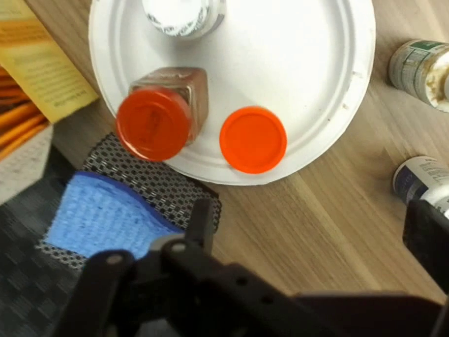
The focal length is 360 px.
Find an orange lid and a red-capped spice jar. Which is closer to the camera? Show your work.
Orange lid: at (252, 139), depth ~ 26.8 cm
Red-capped spice jar: at (163, 111), depth ~ 20.1 cm
Depths: 20.1 < 26.8
Closer to the camera: red-capped spice jar
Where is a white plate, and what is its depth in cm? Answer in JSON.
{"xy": [285, 57], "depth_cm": 29.5}
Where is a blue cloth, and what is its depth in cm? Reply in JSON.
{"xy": [105, 219], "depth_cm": 26.2}
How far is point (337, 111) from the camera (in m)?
0.292
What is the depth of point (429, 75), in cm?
22.7
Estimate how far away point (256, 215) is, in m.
0.354
